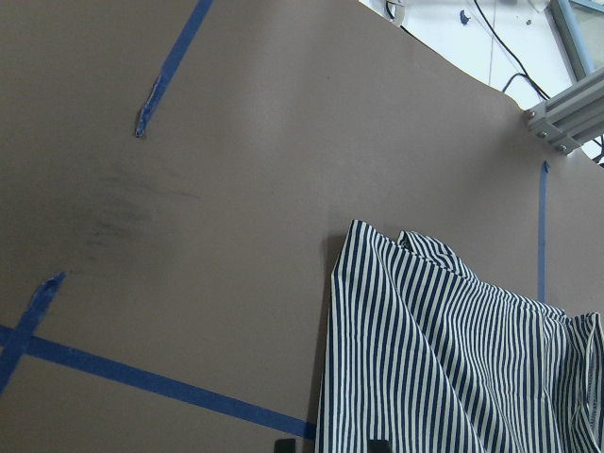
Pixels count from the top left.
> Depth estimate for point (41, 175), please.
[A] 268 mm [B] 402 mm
A
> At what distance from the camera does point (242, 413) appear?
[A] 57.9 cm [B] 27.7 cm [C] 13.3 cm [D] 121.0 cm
B
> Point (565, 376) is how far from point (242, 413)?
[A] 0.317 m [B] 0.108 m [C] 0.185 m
A
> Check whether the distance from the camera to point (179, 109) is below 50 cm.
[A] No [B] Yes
B
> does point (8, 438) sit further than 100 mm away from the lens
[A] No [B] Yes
B
